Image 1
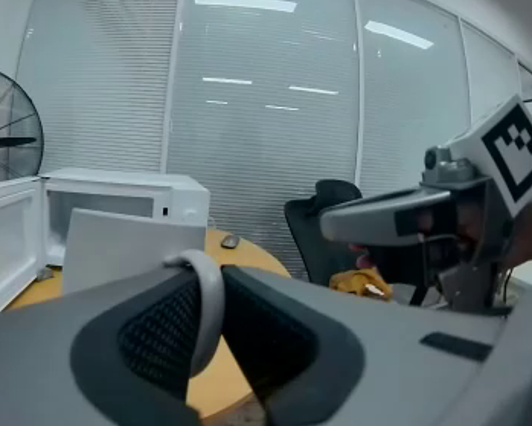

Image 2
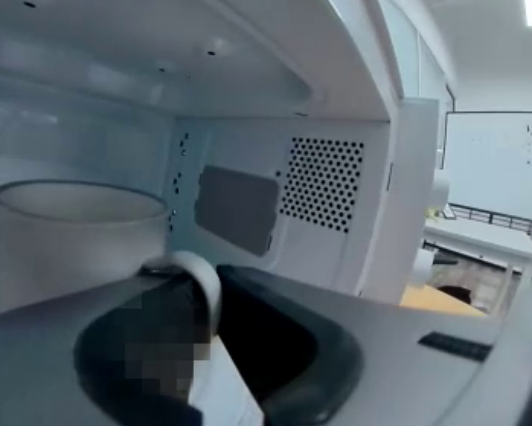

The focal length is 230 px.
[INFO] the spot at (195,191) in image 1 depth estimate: 22 in
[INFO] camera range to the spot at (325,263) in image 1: 44 in
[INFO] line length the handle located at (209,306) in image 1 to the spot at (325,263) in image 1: 42 in
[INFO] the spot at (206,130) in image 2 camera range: 10 in
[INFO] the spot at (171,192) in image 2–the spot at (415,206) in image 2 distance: 11 in
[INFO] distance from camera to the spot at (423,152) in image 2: 7 in
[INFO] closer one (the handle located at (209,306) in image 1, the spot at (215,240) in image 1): The handle located at (209,306) in image 1
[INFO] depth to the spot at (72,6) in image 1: 28 in
